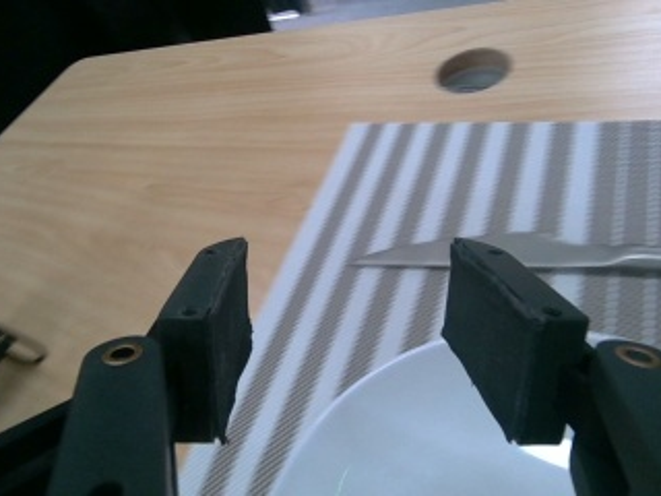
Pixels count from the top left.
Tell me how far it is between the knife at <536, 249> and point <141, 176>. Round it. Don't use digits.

thirty-one centimetres

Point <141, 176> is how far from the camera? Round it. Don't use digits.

thirty-eight centimetres

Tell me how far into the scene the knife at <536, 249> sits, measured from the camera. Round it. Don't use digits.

twenty-two centimetres

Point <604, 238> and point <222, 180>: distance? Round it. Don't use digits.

twenty-five centimetres

